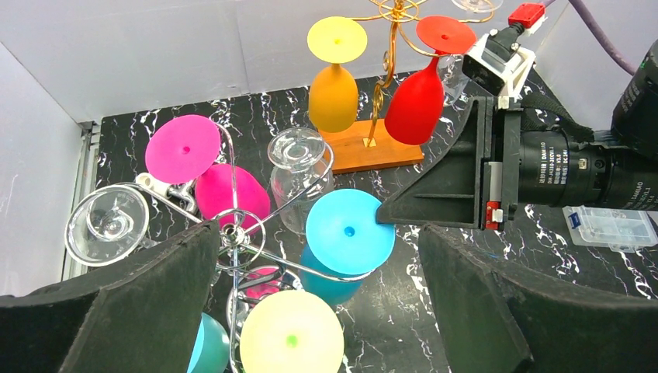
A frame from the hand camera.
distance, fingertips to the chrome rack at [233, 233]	15.6 centimetres
